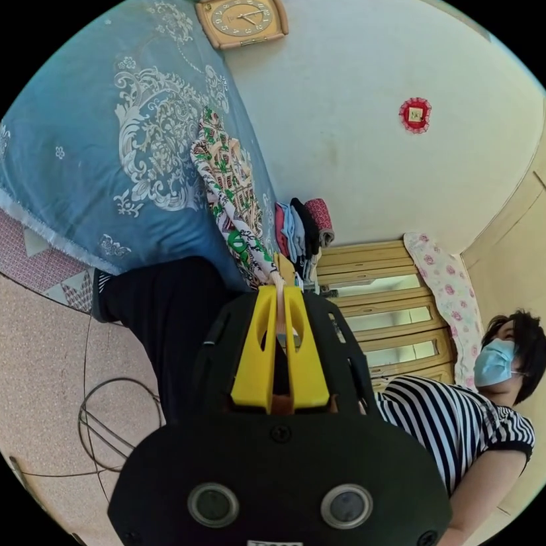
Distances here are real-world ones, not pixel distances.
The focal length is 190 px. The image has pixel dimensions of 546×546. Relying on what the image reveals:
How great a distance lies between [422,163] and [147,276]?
1.733 meters

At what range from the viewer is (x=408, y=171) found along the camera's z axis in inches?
42.69

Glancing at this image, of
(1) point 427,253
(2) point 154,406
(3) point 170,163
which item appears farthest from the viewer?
(1) point 427,253

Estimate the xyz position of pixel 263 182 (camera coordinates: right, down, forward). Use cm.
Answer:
(-5.8, -54.5, 105.7)

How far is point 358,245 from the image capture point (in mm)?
1924

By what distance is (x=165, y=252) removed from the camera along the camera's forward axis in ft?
1.156

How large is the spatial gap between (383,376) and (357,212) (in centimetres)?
151.3

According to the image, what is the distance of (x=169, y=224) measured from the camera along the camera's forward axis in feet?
1.004

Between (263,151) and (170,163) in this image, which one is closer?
(170,163)

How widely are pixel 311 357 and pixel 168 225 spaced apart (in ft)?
1.100

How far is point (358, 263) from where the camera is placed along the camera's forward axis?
1.808 metres

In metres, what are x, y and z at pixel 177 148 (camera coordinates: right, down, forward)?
(-0.198, -0.264, 0.315)

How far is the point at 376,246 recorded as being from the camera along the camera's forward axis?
1.836 meters

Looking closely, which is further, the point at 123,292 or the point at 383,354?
the point at 383,354

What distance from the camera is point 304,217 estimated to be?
1248 millimetres

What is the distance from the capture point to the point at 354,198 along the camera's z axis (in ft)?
4.639

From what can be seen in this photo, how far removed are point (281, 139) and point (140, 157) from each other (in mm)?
1033

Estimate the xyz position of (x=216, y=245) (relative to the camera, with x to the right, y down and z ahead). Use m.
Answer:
(-0.126, -0.062, 0.407)

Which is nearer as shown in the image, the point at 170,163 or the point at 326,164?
the point at 170,163

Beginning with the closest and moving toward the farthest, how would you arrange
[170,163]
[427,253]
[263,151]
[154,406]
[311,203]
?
[170,163] < [154,406] < [263,151] < [311,203] < [427,253]

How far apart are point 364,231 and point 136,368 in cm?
210.6

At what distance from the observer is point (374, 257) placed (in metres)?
1.790

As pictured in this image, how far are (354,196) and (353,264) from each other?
71.2 centimetres
